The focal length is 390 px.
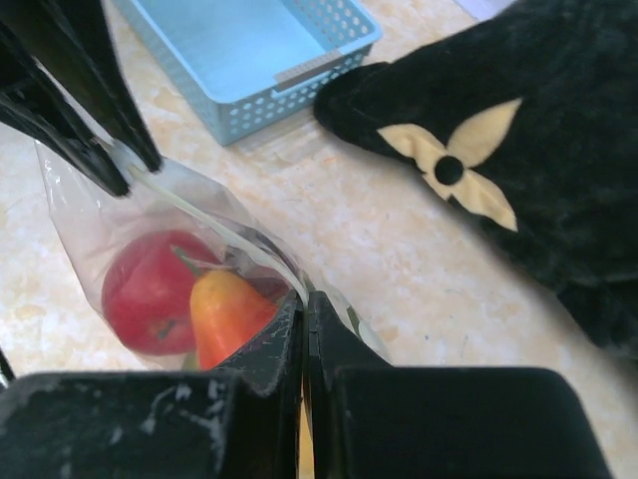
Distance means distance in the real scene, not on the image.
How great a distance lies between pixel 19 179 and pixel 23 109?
1.174ft

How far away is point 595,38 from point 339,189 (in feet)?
0.833

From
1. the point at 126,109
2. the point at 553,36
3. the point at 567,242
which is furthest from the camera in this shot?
the point at 567,242

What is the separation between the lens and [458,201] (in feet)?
1.295

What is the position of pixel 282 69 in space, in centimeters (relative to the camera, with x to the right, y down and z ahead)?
(-4.4, -21.2, 47.7)

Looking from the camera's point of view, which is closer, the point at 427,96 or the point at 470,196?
the point at 427,96

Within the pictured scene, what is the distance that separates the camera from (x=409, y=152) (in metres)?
0.403

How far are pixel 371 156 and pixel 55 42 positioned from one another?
0.378 meters

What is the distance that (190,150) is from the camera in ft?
1.368

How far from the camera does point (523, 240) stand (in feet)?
1.205

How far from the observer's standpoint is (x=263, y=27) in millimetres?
498

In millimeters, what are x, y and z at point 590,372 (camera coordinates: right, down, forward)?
(278, 132, 394)

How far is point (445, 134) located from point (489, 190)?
0.224 ft

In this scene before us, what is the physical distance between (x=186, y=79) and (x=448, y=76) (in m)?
0.245

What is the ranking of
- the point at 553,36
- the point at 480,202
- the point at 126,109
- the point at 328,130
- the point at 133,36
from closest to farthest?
the point at 126,109
the point at 553,36
the point at 480,202
the point at 328,130
the point at 133,36

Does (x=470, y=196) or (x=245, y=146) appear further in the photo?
(x=245, y=146)

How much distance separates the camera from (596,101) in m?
0.298

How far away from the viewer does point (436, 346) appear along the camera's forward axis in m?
0.378

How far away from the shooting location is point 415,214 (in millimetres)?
432

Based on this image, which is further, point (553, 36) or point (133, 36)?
point (133, 36)

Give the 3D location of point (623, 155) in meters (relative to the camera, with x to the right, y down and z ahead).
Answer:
(0.232, -0.067, 0.294)

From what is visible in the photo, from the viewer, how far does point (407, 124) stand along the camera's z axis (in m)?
0.384

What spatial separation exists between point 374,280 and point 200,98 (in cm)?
24.6
